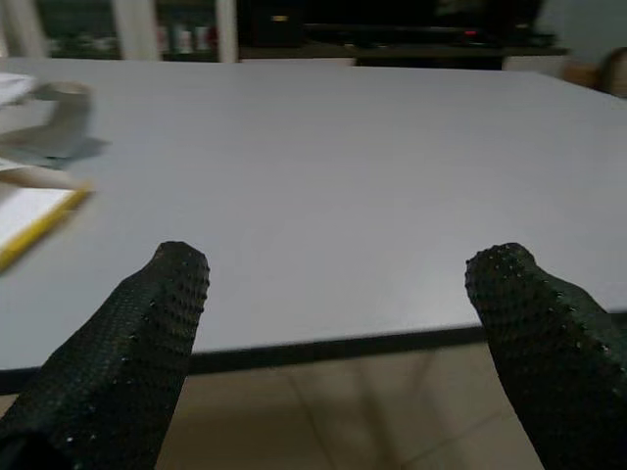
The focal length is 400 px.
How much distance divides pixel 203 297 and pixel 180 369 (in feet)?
0.068

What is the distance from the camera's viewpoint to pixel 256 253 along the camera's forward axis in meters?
0.228

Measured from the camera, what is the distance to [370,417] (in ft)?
2.859

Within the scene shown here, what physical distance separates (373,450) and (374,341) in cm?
75.3

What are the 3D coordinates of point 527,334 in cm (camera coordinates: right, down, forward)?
(4.3, 2.1, 7.8)

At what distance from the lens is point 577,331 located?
0.066m

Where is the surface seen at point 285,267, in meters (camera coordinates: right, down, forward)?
(-0.014, 0.020, 0.219)

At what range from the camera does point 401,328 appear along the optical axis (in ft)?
0.607

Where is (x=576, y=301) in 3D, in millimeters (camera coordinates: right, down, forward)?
(48, 13, 72)

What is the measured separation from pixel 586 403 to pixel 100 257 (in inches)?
8.76

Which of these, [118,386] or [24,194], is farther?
[24,194]

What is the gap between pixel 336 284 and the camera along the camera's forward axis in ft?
0.687

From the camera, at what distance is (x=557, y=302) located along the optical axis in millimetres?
72

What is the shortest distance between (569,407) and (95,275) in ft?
0.683

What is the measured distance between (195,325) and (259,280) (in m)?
0.117

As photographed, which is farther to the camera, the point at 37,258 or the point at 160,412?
the point at 37,258

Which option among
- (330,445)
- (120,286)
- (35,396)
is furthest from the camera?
(330,445)

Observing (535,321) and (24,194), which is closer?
(535,321)

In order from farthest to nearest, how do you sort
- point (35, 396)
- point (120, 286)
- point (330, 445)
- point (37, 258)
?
point (330, 445)
point (37, 258)
point (120, 286)
point (35, 396)

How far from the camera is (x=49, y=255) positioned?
21.7 centimetres

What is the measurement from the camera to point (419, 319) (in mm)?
190

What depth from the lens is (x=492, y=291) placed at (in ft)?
0.302

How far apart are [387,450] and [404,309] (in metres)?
0.753
